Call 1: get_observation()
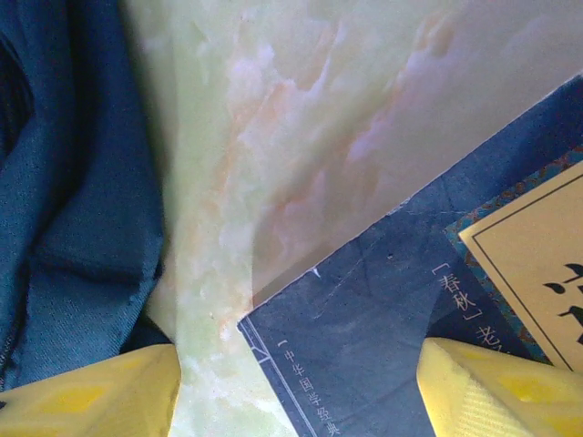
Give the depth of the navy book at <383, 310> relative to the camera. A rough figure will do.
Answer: 101 mm.
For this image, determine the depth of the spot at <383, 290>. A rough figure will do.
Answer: 100 mm.
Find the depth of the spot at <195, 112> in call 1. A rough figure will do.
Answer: 140 mm.
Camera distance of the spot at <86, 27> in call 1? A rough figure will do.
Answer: 137 mm.
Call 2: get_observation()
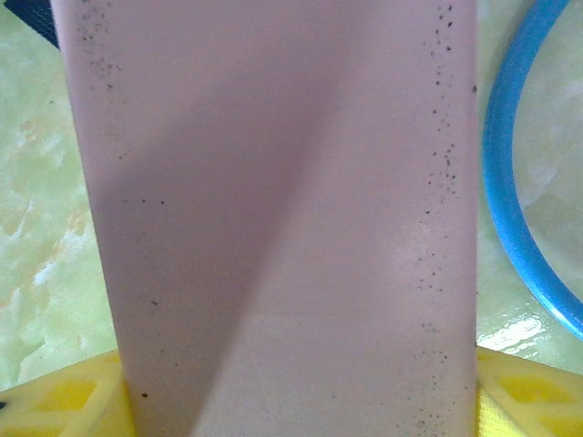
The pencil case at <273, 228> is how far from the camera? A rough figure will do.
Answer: 61 mm.
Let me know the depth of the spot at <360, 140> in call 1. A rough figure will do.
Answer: 102 mm.
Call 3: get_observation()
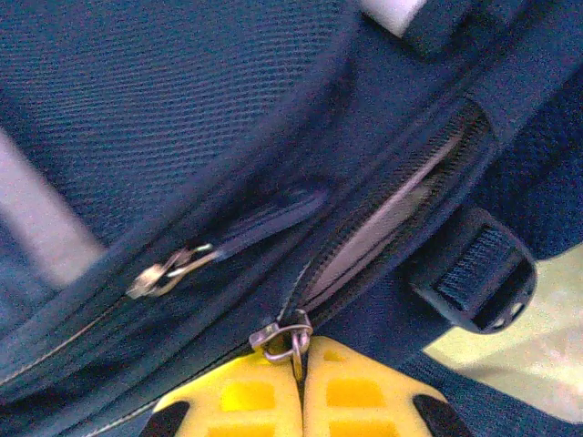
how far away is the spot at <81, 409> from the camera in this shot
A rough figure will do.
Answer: 92 mm.
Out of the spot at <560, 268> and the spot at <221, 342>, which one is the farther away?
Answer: The spot at <560, 268>.
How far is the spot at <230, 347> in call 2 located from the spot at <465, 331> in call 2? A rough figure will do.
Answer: 43 mm.
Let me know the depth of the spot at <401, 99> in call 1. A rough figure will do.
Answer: 94 mm.
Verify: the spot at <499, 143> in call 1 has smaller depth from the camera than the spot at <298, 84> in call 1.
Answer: Yep.
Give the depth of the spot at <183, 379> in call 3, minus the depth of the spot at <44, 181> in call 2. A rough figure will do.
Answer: -66 mm.
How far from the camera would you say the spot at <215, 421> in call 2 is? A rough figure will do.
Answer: 68 mm.
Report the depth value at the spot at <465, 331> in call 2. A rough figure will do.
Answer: 63 mm.
